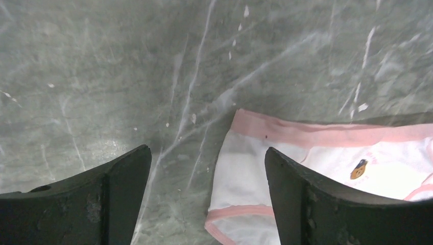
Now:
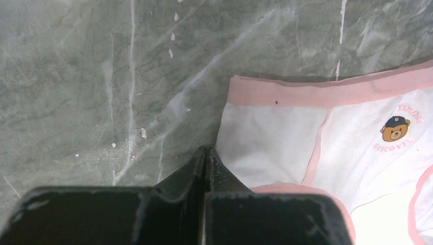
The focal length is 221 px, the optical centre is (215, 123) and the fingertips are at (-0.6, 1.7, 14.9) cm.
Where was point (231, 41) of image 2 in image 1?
[278, 53]
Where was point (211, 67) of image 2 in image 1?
[258, 71]
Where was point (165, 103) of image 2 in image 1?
[217, 95]
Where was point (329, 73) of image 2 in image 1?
[350, 91]
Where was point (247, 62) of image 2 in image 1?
[287, 72]
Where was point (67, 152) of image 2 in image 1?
[128, 125]
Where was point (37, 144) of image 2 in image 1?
[107, 114]
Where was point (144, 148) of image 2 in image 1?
[191, 131]
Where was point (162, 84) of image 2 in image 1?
[218, 79]
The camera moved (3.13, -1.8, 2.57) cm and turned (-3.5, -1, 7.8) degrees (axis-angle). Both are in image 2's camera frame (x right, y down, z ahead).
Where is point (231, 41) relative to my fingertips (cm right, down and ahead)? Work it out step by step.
Same point in image 1: (278, 53)
Lens distortion: small
Corrected for the turn = (278, 53) rotated by (3.5, 1, -7.8) degrees = (272, 29)
Parallax in x = 272 - 231 = 41 px
Pixels from centre = 272 - 215 = 57 px
Depth = (focal length * move right - pixels from centre * move ahead) / parallax = (221 * 3.13 - 57 * 2.57) / 41 = (691.73 - 146.49) / 41 = 545.24 / 41 = 13.3 cm
Right of the camera = (x - centre x) * depth / focal length = (231 - 215) * 13.3 / 221 = 1.0 cm
Down from the camera = (y - centre y) * depth / focal length = (41 - 123) * 13.3 / 221 = -4.9 cm
Offset = (right, down, depth) - fingertips = (1.0, -4.9, 13.3) - (-0.6, 1.7, 14.9) = (1.6, -6.6, -1.6) cm
Would the fingertips close on that exact spot? no
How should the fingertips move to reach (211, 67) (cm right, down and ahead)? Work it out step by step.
Same point in image 1: (258, 71)
Lens distortion: small
Corrected for the turn = (258, 71) rotated by (3.5, 1, -7.8) degrees = (254, 51)
Parallax in x = 254 - 211 = 43 px
Pixels from centre = 254 - 215 = 39 px
Depth = (focal length * move right - pixels from centre * move ahead) / parallax = (221 * 3.13 - 39 * 2.57) / 43 = (691.73 - 100.23) / 43 = 591.5 / 43 = 13.8 cm
Right of the camera = (x - centre x) * depth / focal length = (211 - 215) * 13.8 / 221 = -0.2 cm
Down from the camera = (y - centre y) * depth / focal length = (67 - 123) * 13.8 / 221 = -3.5 cm
Offset = (right, down, depth) - fingertips = (-0.2, -3.5, 13.8) - (-0.6, 1.7, 14.9) = (0.4, -5.2, -1.1) cm
Would the fingertips close on that exact spot? no
